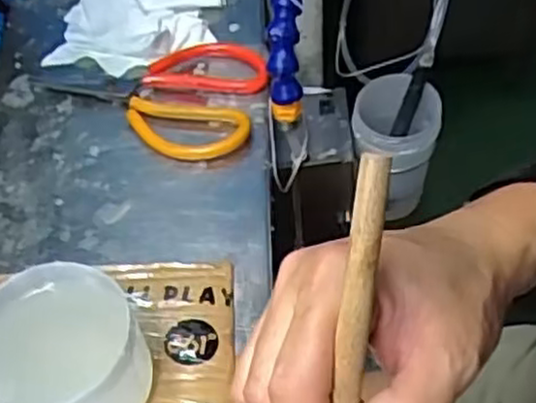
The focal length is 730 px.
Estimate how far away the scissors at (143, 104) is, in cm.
60.0
